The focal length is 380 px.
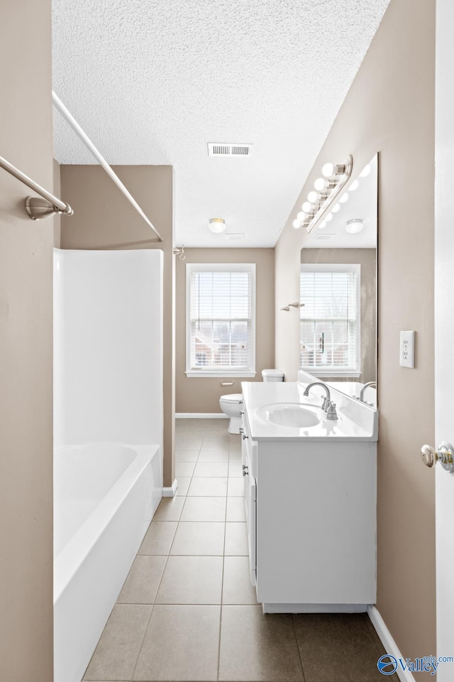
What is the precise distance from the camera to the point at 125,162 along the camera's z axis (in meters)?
2.78

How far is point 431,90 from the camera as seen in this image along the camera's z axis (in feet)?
3.72

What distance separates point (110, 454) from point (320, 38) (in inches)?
101

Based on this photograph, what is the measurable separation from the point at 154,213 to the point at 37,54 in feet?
5.99

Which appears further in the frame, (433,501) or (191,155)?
(191,155)

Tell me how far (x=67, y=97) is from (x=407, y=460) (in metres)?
2.38

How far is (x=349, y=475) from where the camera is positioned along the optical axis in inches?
62.7

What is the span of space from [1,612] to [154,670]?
817 millimetres

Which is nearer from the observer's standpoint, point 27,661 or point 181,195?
point 27,661

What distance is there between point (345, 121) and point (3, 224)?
1838 millimetres

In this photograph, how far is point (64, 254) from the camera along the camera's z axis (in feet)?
8.72

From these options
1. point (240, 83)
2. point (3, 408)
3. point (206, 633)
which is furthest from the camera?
point (240, 83)

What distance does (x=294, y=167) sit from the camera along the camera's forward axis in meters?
2.85

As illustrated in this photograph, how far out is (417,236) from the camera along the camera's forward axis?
4.09 feet

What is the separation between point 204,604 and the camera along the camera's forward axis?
1717 mm

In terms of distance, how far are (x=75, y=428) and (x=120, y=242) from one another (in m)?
1.35

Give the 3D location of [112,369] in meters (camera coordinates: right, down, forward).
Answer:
(-0.80, 0.20, 2.65)

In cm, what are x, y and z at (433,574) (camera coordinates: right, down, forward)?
(61, 69, 112)

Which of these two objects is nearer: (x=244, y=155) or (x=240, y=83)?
(x=240, y=83)

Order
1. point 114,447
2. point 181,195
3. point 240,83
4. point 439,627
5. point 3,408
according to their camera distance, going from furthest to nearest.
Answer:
point 181,195 > point 114,447 > point 240,83 > point 439,627 > point 3,408

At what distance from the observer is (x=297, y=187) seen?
3.24 m

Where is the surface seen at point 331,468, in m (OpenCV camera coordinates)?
(0.44, 0.53, 1.59)

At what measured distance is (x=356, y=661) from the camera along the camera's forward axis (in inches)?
55.4
